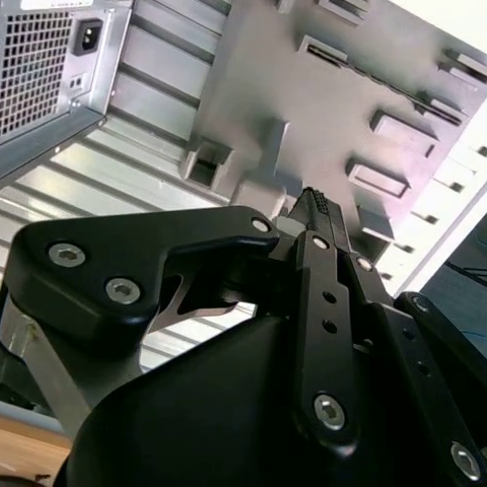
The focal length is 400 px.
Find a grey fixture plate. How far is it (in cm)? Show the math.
Pixel: (264, 78)
Edge pixels: (213, 67), (452, 146)
Span in the image = √((452 − 213)² + (146 − 67)²) = 252 px
Actual span ≈ 21.6 cm
Distance from the camera = focal length × actual span ÷ span in the image = 400 × 21.6 ÷ 252 = 34.3 cm
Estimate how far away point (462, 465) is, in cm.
6.5
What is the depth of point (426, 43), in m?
0.312
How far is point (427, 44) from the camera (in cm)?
31.2
